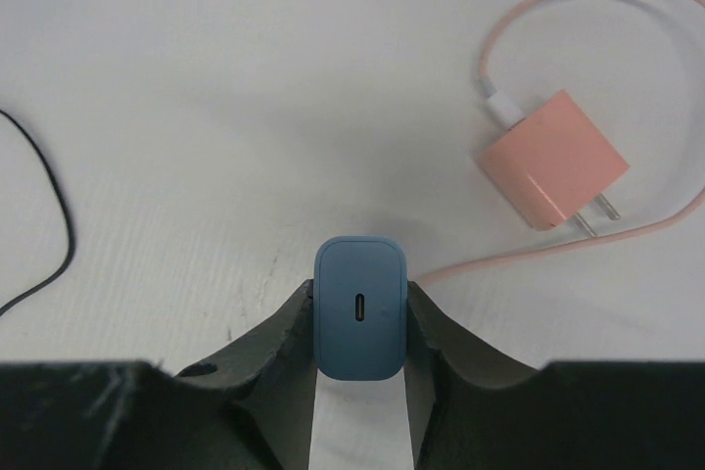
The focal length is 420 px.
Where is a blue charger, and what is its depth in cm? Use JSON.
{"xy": [360, 278], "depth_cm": 12.6}
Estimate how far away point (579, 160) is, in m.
0.170
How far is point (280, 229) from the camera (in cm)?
20.0
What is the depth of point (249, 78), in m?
0.202
